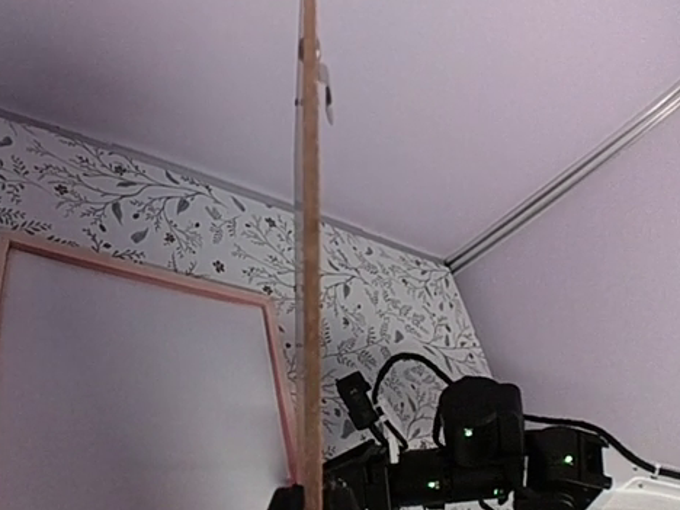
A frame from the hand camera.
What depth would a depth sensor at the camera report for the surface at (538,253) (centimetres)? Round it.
99 centimetres

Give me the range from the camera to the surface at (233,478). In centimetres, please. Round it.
45 centimetres

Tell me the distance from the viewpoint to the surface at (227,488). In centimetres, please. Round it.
43 centimetres

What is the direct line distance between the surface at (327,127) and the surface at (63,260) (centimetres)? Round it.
41 centimetres

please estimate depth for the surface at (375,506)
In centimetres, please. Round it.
41 centimetres

